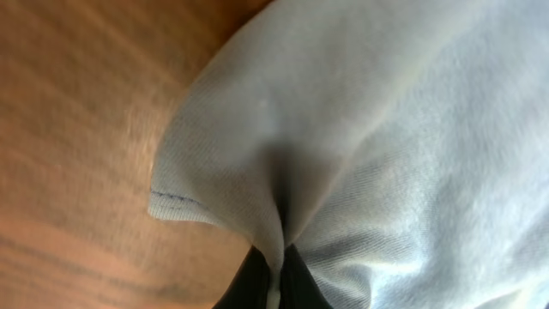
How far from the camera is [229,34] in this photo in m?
0.065

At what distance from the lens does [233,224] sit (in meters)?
0.090

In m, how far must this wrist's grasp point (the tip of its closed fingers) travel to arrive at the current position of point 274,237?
0.011

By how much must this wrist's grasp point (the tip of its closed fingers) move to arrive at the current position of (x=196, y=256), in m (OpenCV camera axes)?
(-0.027, 0.002, 0.002)

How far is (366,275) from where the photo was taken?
0.102 meters

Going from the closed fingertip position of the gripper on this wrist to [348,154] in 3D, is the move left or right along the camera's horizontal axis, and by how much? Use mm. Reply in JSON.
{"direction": "right", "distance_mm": 22}

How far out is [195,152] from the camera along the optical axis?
79 mm

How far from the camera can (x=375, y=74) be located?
7.2 centimetres

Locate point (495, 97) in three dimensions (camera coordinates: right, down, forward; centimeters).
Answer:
(6.1, -1.6, 7.6)

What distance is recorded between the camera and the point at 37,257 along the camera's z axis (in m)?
0.097

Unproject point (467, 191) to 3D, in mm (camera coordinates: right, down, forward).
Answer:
(62, 12, 89)

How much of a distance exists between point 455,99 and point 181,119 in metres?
0.075

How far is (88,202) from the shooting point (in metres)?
0.086

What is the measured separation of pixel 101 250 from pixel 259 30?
89mm

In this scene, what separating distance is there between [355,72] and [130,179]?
0.071 metres

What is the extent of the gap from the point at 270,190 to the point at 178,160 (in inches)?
1.12

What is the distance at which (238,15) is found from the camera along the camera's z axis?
63 millimetres

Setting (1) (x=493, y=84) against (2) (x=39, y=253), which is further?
(2) (x=39, y=253)

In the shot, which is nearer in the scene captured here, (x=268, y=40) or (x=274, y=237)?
(x=268, y=40)

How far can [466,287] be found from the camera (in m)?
0.107

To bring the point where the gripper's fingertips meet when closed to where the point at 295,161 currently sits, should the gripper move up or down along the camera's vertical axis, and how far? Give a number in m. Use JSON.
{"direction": "up", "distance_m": 0.032}

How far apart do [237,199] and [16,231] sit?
0.075 meters

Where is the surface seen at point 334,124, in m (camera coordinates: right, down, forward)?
(0.017, -0.008, 0.078)
